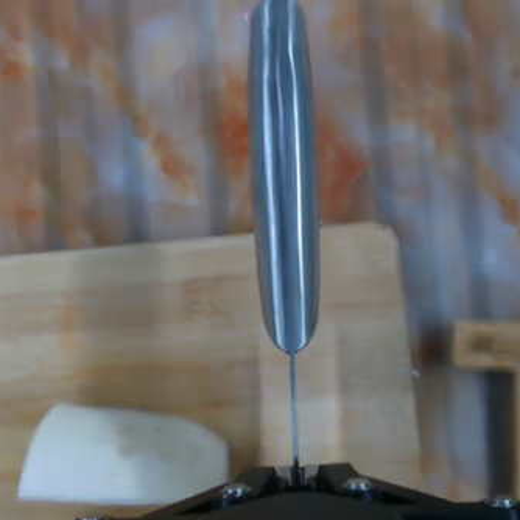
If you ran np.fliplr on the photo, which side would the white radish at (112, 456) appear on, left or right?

Right

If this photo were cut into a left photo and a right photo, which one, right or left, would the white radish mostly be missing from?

Right

